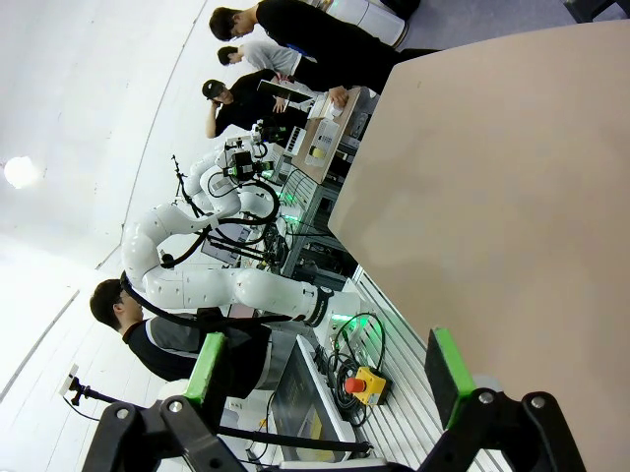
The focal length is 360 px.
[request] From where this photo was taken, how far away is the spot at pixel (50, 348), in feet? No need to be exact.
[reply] Around 7 feet
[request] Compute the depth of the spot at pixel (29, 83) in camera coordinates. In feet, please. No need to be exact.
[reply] Around 9 feet
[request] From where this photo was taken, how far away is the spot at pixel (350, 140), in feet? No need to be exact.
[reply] Around 7 feet
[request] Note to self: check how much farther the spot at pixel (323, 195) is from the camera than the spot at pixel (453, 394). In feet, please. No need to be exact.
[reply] Around 7 feet
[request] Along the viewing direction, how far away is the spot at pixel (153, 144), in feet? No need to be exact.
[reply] Around 12 feet
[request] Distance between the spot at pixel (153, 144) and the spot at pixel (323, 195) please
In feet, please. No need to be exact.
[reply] Around 9 feet
